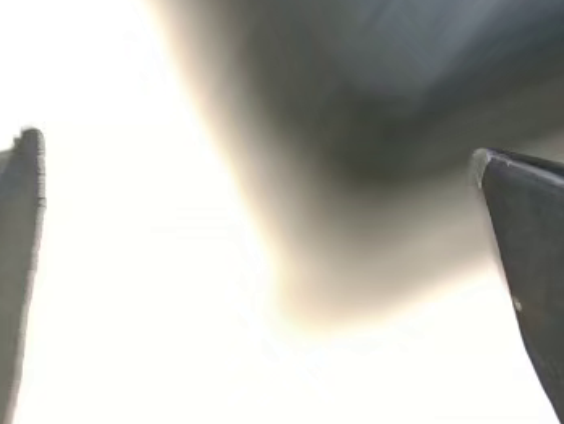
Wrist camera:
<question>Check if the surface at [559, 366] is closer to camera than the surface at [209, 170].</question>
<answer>Yep</answer>
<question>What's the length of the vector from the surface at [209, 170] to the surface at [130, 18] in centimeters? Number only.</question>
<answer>5.1</answer>
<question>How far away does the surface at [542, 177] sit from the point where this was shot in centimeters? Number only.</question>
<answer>8.5</answer>
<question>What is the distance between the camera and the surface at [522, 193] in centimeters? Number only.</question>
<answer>8.9</answer>
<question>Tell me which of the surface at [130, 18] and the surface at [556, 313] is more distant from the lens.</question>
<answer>surface at [130, 18]</answer>
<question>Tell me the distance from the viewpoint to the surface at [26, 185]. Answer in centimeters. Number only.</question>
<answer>8.8</answer>
